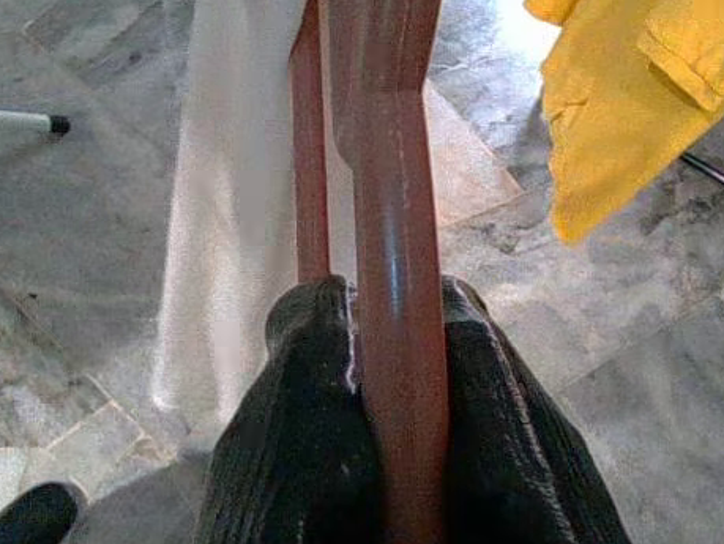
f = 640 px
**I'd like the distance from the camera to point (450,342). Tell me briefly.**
Looking through the camera, point (450,342) is about 6.9 cm away.

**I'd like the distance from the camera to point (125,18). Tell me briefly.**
Looking through the camera, point (125,18) is about 110.8 cm away.

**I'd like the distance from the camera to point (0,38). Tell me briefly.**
Looking through the camera, point (0,38) is about 103.6 cm away.

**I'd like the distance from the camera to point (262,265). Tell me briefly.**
Looking through the camera, point (262,265) is about 17.7 cm away.

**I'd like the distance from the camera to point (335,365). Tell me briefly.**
Looking through the camera, point (335,365) is about 6.6 cm away.

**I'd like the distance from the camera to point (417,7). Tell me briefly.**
Looking through the camera, point (417,7) is about 7.0 cm away.

